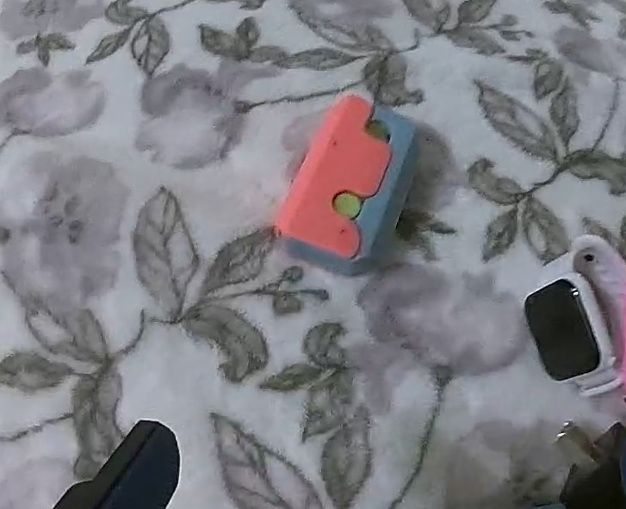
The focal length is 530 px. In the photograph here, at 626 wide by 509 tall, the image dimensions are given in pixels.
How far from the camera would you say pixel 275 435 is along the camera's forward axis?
179mm

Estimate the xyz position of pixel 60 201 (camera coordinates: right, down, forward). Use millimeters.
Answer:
(-109, -23, 208)

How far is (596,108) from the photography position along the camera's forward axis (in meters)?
0.239

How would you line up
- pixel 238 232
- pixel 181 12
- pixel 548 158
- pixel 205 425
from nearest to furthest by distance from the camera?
pixel 205 425 → pixel 238 232 → pixel 548 158 → pixel 181 12

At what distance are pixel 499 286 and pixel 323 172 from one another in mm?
84

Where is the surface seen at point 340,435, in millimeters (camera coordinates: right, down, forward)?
(9, 64, 180)

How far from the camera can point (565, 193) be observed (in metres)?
0.223

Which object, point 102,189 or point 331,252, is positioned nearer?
point 331,252

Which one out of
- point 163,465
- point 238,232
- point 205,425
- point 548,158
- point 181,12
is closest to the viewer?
point 163,465

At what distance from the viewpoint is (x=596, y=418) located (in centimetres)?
18.4

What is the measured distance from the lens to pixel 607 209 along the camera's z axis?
221 mm

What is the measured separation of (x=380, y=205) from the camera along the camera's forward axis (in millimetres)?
196

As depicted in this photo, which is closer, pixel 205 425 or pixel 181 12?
pixel 205 425

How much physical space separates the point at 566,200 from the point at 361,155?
0.099 meters

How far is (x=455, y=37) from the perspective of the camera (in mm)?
255

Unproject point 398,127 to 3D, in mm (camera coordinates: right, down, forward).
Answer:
(34, -52, 210)

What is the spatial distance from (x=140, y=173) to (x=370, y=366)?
0.123 metres

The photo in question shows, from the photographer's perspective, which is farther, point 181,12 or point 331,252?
point 181,12

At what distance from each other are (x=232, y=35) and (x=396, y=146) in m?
0.108

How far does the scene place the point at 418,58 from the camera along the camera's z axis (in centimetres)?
24.6

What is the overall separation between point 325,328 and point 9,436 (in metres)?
0.132

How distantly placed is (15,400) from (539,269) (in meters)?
0.219

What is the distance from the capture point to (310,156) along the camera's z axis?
20.3 cm
